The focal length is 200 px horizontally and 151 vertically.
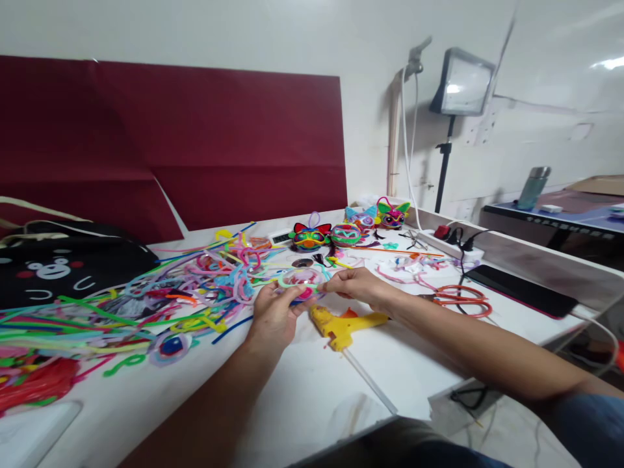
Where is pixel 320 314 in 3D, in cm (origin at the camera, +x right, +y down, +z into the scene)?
(1.7, 17.8, 33.6)

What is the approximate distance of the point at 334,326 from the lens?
305 millimetres

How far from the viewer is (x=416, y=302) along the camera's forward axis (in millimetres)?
236

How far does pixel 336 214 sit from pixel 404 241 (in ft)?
0.823

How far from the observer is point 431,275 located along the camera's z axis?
0.401 m

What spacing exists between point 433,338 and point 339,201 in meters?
0.618

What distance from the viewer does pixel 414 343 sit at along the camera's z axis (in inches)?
10.69

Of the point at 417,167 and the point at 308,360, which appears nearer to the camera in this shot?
the point at 308,360

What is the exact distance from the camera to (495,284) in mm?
403

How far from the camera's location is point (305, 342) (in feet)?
1.020

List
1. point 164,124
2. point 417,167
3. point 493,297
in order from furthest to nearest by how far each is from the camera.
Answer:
point 417,167, point 164,124, point 493,297

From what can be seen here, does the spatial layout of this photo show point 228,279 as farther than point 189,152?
No

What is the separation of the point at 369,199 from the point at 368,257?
317 mm

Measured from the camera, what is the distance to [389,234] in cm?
62.2

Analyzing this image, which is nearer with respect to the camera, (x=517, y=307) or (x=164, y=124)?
(x=517, y=307)

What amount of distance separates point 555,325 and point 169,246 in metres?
0.873

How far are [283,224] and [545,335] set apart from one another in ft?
2.177

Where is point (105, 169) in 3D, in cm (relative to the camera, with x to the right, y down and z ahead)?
(-47.3, -20.1, 56.6)

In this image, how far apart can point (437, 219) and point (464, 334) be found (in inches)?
19.08

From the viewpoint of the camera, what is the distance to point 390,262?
47.2 centimetres

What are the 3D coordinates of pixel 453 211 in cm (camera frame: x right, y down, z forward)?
(66.9, -14.2, 86.6)

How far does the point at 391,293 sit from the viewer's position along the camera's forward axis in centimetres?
24.9

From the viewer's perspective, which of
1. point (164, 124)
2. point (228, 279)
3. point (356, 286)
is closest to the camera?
point (356, 286)
